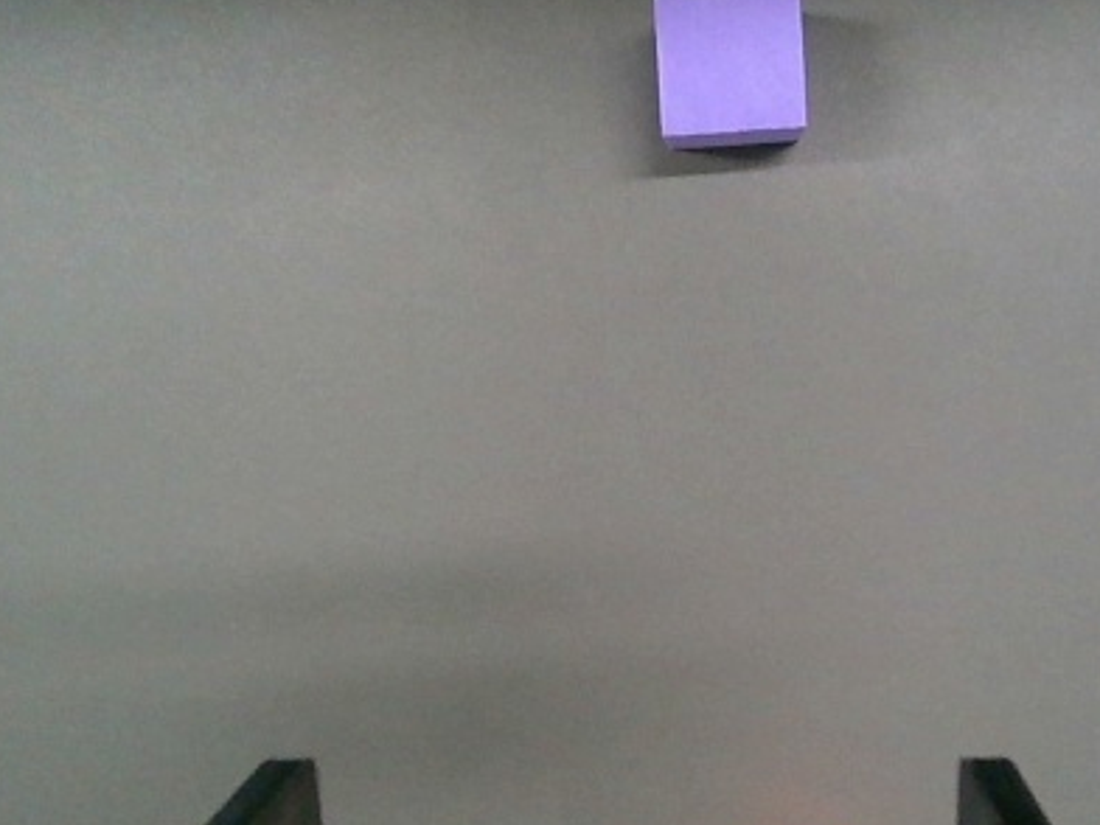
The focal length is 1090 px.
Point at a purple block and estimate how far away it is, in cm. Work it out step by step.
Position in the image: (728, 37)
Endpoints: (657, 70), (803, 60)
Size in the image = √((803 − 657)² + (70 − 60)²) = 146 px
Physical size ≈ 6.2 cm
Depth = focal length × physical size / size in the image = 1090 × 6.2 / 146 = 46.3 cm
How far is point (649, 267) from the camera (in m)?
0.523
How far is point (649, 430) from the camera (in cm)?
53.5
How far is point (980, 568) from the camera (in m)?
0.537
